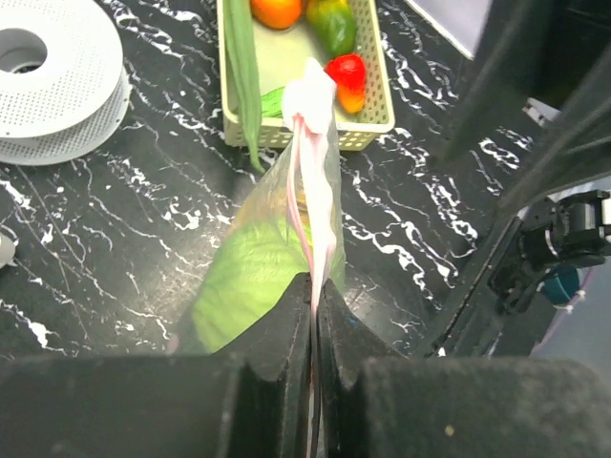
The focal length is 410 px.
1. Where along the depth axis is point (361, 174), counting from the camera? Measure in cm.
approximately 57.8 cm
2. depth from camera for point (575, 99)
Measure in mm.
approximately 156 mm
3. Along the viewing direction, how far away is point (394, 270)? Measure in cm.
approximately 55.1 cm
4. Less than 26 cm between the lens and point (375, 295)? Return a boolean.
false
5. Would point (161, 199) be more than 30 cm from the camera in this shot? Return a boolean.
true
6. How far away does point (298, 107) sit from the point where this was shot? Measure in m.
approximately 0.123 m
